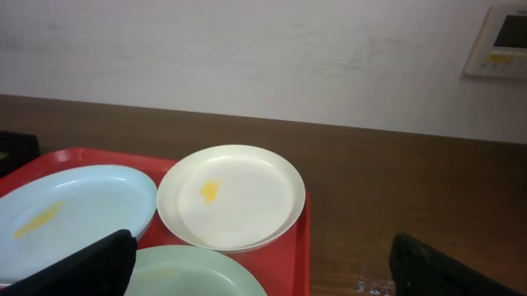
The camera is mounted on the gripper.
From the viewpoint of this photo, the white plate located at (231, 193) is 36.2 centimeters away.
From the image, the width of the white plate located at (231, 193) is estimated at 18.3 centimeters.
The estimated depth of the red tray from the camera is 27.9 centimeters.
